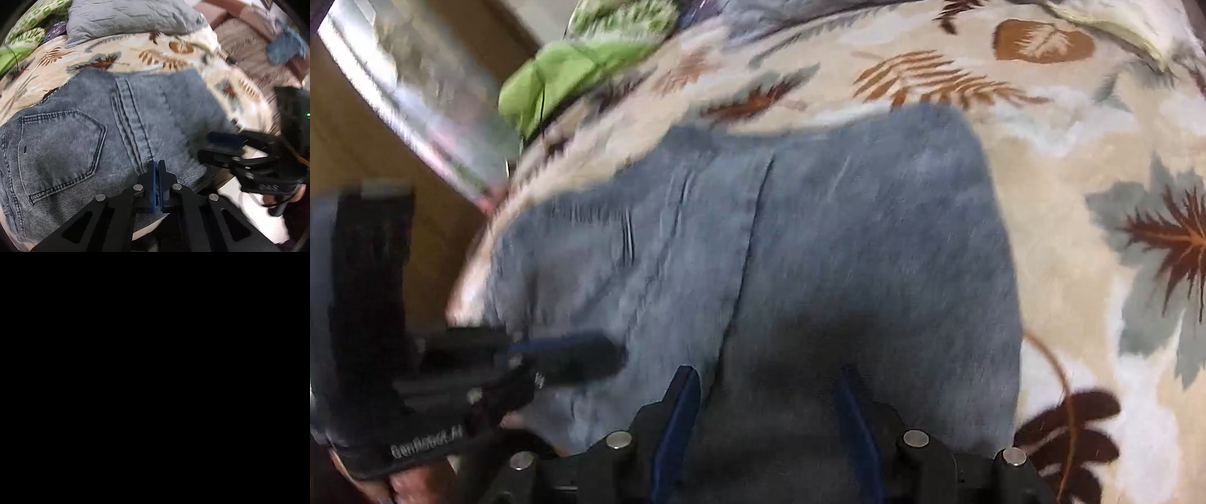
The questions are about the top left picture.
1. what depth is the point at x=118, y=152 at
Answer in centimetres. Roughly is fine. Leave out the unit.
13
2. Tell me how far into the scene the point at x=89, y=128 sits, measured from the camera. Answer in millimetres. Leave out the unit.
131
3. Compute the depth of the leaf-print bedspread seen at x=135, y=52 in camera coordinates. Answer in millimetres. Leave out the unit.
280
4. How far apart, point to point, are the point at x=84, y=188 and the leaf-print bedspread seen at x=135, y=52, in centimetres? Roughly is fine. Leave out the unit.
34
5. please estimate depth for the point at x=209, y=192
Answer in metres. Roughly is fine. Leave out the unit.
0.17
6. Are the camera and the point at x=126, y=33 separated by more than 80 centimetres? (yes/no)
no
